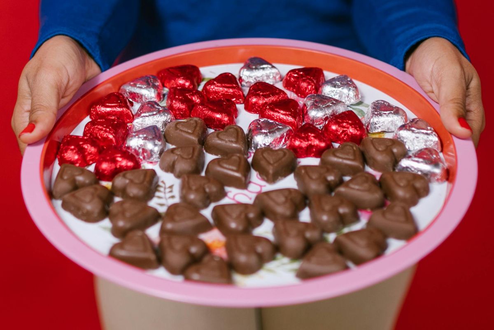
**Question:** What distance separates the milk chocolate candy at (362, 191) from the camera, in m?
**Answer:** approx. 0.525 metres

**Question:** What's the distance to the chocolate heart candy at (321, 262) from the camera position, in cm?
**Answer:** approx. 47.4 centimetres

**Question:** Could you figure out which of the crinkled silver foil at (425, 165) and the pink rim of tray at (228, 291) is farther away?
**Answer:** the crinkled silver foil

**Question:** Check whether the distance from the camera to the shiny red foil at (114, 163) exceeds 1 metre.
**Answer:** no

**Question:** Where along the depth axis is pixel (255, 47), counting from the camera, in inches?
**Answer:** approx. 27.2 inches

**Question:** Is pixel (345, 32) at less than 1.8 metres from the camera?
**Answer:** yes

